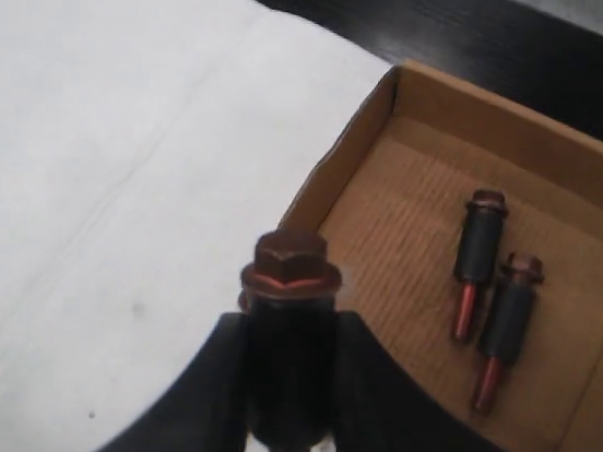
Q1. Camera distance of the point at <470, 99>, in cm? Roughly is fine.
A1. Maybe 26cm.

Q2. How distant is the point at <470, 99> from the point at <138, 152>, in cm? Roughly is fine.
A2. Straight line: 19cm.

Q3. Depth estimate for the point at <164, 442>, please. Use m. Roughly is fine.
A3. Somewhere near 0.07m.

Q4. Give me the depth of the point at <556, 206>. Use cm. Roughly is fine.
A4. 28cm or so.

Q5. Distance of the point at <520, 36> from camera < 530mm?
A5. yes

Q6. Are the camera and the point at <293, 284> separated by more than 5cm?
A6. yes

